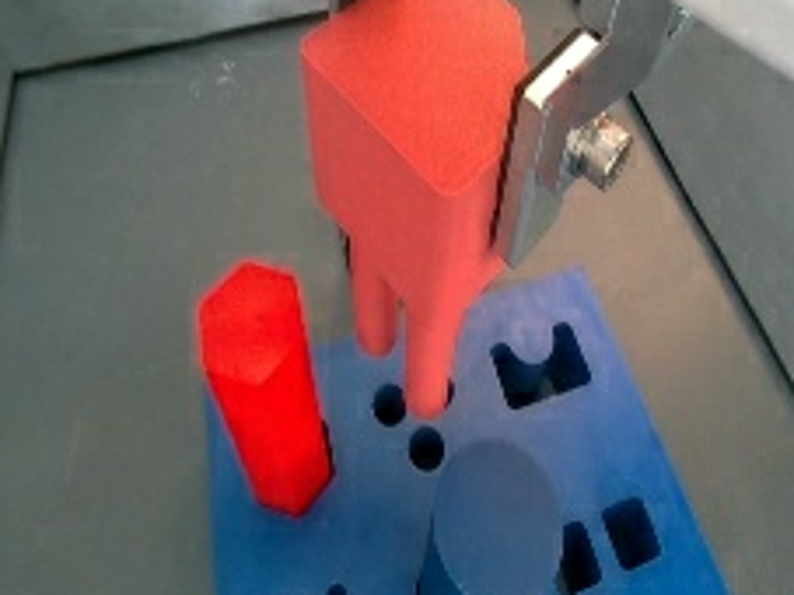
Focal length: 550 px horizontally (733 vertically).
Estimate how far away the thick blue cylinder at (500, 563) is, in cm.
16.2
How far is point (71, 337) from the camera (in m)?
0.363
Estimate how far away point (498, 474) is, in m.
0.174
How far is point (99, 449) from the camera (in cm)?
32.8
